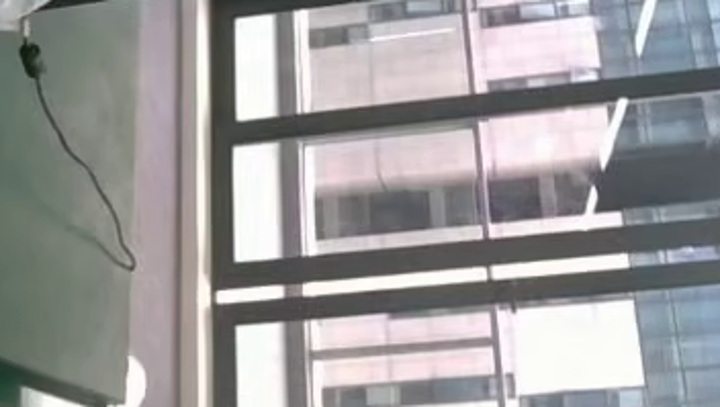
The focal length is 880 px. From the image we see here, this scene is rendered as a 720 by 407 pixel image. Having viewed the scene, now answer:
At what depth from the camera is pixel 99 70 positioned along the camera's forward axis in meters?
0.804

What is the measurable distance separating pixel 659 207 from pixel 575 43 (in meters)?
0.834

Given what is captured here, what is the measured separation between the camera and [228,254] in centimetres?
378.3

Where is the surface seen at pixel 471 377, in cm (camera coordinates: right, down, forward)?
(43.9, 68.2, 340.2)

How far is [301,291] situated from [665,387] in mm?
1486

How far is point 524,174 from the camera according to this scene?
12.011ft

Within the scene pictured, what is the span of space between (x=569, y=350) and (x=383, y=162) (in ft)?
3.712

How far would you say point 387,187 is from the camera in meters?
3.783

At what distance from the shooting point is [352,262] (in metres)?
3.659

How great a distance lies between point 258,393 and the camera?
3.578 metres

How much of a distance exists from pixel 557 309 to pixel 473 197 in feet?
1.946

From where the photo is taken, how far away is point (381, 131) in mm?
3881

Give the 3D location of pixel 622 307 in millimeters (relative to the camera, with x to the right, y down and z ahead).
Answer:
(1015, 404, 3355)

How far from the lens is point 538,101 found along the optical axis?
3758mm

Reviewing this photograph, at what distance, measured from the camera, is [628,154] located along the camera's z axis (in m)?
3.588

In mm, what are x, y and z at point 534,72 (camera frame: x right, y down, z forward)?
(759, -559, 3840)

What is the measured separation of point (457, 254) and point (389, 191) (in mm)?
424

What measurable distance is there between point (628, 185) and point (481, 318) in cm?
80.0
